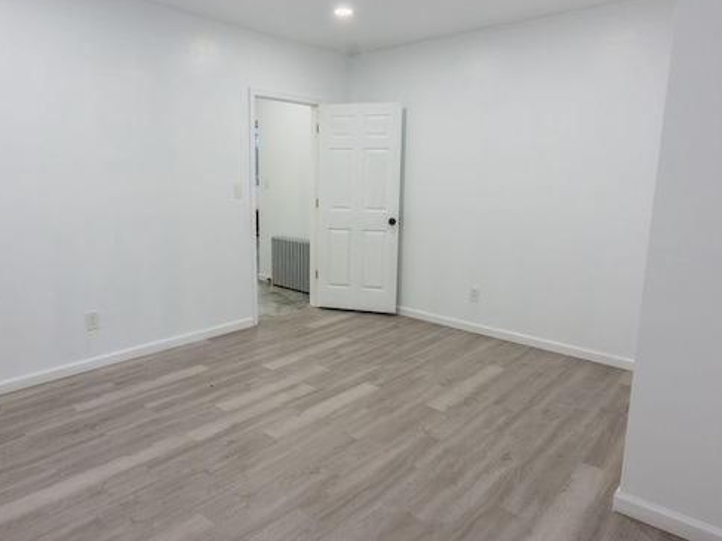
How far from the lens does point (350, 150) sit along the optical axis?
4.83m

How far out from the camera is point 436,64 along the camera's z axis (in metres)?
4.43

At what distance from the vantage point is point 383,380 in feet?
11.2

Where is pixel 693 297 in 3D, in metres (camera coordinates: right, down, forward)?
(1.29, 0.10, 1.96)

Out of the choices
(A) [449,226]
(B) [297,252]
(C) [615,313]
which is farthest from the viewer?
(B) [297,252]

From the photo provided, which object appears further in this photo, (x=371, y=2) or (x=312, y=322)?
(x=312, y=322)

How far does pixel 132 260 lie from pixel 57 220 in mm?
608

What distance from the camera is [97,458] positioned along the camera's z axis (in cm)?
235

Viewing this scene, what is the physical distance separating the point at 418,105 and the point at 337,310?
228 centimetres

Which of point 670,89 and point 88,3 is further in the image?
point 88,3

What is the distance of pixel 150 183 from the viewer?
11.5ft

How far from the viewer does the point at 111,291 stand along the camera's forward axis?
3403 mm

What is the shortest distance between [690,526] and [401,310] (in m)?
3.19

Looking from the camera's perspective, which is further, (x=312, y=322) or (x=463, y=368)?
(x=312, y=322)

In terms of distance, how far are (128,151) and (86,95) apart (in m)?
0.46

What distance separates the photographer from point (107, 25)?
123 inches

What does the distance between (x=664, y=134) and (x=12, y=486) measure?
3.21 meters

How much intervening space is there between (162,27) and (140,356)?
2.56 metres

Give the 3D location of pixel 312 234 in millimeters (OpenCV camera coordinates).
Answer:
(-551, -396, 5152)

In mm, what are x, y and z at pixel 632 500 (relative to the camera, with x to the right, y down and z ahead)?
(1161, 989, 2181)

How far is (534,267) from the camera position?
4175mm

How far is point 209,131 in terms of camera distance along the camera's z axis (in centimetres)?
384

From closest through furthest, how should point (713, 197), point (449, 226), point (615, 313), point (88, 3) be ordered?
point (713, 197) < point (88, 3) < point (615, 313) < point (449, 226)
